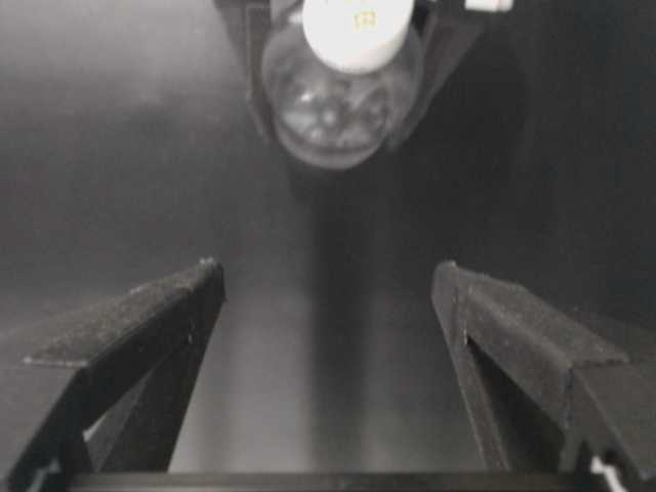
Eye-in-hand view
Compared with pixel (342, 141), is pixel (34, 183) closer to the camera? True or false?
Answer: false
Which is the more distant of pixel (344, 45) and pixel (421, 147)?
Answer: Pixel (421, 147) is more distant.
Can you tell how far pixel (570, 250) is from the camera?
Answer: It's 38.7 cm away.
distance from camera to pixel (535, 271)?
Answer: Roughly 38.7 cm.
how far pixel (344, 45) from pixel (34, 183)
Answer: 25.2 cm
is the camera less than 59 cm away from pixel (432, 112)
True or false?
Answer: true
